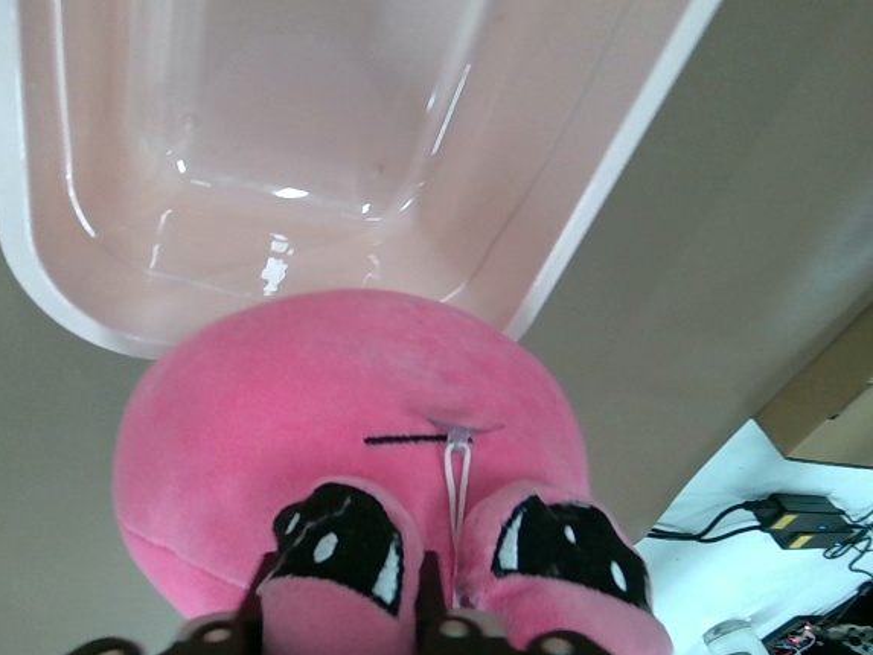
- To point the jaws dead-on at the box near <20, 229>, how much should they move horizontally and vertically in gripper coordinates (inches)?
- The gripper should go 4.9 inches to the left and 4.1 inches up.
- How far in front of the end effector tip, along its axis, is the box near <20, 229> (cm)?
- Roughly 6.6 centimeters.
